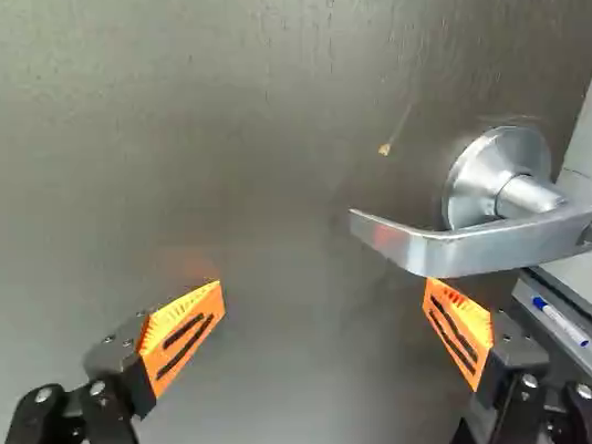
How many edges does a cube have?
Twelve
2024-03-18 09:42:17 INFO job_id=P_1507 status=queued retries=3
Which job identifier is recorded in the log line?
P_1507
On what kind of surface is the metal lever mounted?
A dark, flat door
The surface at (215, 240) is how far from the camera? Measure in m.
0.219 metres
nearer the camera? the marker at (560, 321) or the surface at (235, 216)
the surface at (235, 216)
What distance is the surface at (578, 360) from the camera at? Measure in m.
0.410 metres
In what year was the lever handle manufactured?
The photo does not show when the handle was made.
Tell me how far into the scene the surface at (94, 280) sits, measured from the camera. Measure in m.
0.211 metres
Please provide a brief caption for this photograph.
Orange-tipped gripper near a metal lever handle
